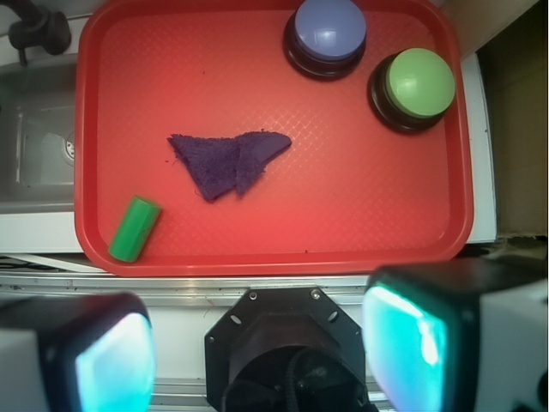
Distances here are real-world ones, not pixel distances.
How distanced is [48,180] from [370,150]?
35.0cm

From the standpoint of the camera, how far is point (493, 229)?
0.298 m

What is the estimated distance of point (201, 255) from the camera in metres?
0.289

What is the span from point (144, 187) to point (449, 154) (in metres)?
0.326

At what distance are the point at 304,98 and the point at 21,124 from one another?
32.4cm

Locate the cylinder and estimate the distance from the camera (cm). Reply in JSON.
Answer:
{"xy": [135, 229], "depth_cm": 26.8}

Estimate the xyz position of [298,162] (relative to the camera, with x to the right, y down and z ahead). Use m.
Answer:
(0.039, -0.049, 0.293)

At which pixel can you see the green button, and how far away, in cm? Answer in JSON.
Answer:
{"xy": [419, 83], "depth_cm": 26.6}

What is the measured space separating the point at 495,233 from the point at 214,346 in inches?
12.73

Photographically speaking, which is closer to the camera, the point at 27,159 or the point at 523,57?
the point at 523,57

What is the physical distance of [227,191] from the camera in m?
0.292

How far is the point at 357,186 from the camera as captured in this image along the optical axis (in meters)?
0.293

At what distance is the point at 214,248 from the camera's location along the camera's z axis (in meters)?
0.290

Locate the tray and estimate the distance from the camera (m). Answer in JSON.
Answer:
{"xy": [360, 233], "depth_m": 0.292}

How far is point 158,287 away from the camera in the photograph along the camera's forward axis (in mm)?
274

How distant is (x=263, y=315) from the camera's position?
0.259 m

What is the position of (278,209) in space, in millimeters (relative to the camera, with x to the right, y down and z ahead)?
(18, 0, 292)

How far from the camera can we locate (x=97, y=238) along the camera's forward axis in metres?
0.280
